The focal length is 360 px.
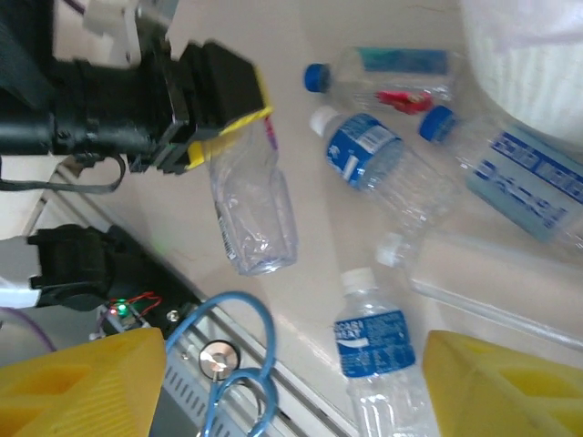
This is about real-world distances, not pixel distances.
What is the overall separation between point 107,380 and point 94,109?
0.599 feet

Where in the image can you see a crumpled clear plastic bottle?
(253, 214)

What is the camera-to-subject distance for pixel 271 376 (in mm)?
386

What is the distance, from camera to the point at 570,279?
0.27 m

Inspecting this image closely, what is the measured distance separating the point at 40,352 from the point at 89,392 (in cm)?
65.4

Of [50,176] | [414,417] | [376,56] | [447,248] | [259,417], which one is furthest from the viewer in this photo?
[50,176]

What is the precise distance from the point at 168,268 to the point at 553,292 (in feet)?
1.38

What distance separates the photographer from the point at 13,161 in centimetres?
59.1

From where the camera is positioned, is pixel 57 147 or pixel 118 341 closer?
pixel 118 341

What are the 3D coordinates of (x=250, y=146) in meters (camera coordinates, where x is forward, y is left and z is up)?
(0.261, 0.029, 0.053)

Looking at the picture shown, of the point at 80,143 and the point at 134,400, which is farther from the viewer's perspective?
the point at 80,143

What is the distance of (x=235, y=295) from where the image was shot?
16.48 inches

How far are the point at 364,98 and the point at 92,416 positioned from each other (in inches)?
13.98

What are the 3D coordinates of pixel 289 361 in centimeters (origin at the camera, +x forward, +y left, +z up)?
(37.9, 0.1, -15.2)

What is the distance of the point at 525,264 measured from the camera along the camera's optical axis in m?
0.29

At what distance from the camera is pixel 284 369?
38.0 cm

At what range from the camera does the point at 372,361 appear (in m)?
0.28

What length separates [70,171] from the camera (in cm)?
63.3
